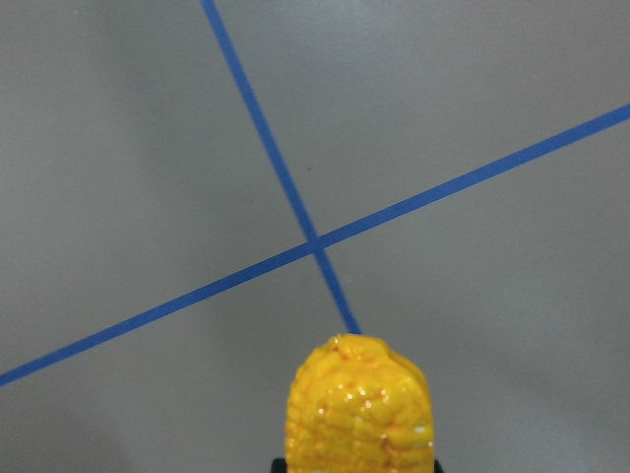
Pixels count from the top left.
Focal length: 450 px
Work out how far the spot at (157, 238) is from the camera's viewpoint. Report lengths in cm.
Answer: 39.0
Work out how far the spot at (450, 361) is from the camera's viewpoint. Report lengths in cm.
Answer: 36.1
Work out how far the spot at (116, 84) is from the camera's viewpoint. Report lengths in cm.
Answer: 38.1
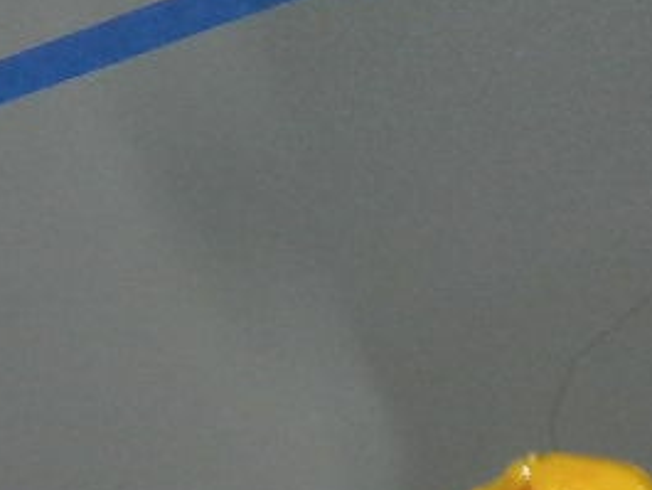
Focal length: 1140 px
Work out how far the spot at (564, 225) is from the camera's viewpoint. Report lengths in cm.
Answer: 25.4
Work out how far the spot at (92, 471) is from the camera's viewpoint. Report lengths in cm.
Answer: 29.1
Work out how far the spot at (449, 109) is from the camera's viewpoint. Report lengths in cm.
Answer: 25.8
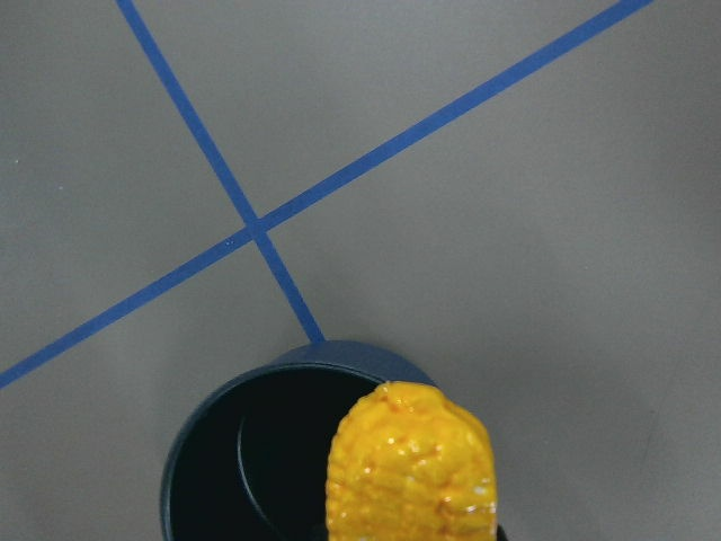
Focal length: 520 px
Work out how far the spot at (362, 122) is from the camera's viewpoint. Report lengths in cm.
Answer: 33.7
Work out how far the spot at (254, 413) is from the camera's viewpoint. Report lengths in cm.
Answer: 34.7
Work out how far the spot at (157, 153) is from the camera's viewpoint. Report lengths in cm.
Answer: 35.9
